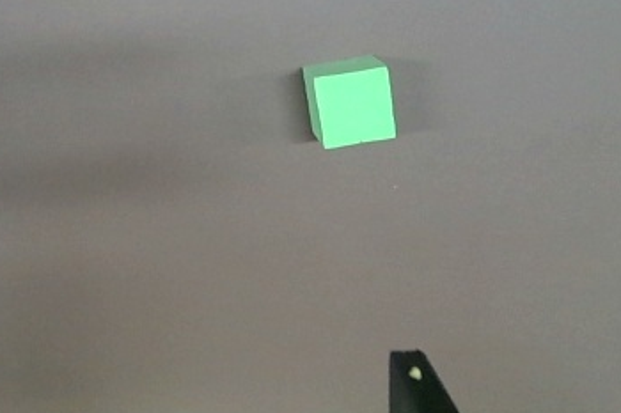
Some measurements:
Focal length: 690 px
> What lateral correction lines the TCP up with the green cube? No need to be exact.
10 centimetres to the right.
